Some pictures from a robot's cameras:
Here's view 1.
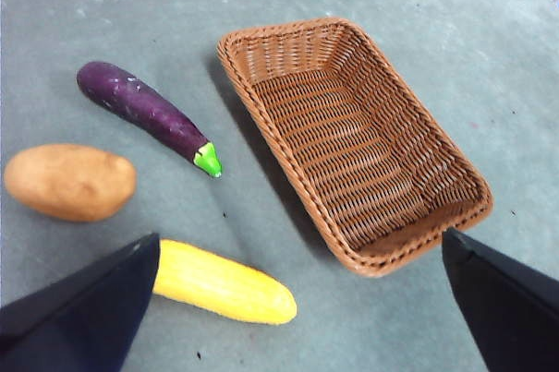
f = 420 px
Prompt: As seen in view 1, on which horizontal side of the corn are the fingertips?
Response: Right.

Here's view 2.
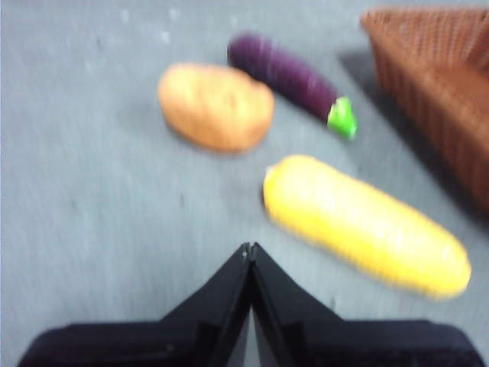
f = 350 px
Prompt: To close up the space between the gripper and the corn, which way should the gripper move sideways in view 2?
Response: Right.

